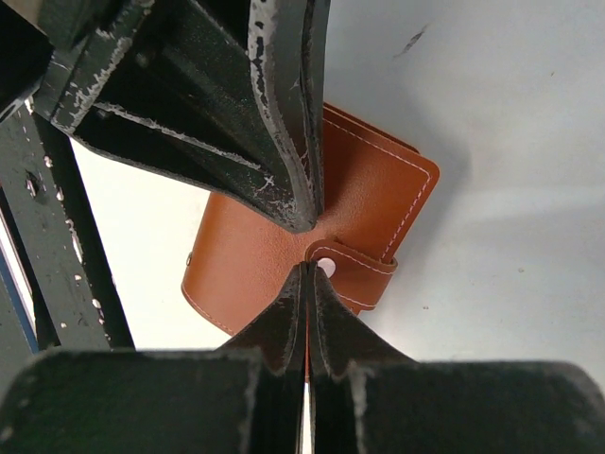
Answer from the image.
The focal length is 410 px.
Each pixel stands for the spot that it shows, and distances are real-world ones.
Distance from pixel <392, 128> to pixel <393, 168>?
about 1.0 inches
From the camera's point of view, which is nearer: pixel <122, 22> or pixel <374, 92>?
pixel <122, 22>
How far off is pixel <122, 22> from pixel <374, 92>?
about 4.1 inches
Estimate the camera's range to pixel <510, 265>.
about 6.2 inches
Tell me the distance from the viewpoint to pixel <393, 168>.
about 5.4 inches
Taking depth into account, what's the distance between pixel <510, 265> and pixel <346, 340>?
about 4.2 inches
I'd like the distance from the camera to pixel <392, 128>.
about 6.1 inches
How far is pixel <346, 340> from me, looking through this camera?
about 3.1 inches
